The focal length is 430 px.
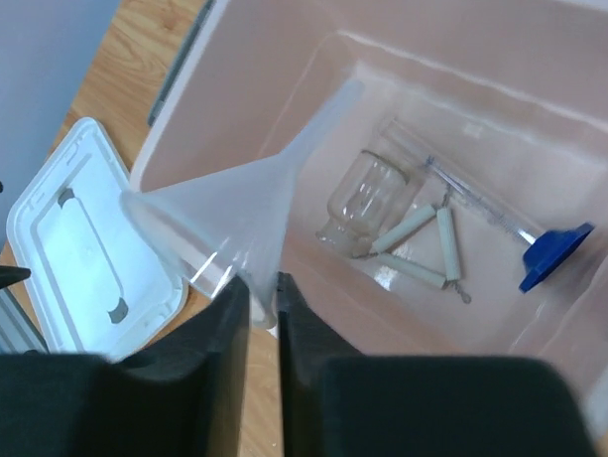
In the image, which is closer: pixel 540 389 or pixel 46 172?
pixel 540 389

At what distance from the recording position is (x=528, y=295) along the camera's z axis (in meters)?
0.308

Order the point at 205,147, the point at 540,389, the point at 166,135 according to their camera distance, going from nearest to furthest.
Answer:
the point at 540,389 < the point at 166,135 < the point at 205,147

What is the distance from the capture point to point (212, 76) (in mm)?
291

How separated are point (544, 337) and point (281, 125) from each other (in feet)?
0.836

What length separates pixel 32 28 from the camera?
52.2 centimetres

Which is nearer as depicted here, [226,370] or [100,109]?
[226,370]

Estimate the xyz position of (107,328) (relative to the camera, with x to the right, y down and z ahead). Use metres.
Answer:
(-0.228, 0.115, 0.480)

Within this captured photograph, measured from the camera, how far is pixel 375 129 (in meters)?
0.370

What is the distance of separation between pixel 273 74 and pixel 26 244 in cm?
45.5

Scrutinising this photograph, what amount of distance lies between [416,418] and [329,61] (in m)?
0.369

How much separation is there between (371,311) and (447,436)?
0.332 m

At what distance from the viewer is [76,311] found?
0.509m

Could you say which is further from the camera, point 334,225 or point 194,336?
point 334,225

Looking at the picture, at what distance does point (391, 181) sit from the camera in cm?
35.8

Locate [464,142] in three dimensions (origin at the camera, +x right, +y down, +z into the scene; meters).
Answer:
(0.124, -0.067, 0.337)

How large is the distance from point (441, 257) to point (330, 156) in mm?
130

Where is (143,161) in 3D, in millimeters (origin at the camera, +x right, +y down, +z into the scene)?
(-112, -46, 289)

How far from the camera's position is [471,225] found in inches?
12.91

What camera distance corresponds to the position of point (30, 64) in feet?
1.778

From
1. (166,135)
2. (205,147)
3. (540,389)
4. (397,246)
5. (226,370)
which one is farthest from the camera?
(397,246)

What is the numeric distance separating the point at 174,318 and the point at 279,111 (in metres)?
0.242

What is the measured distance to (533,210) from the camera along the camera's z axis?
31.1 cm
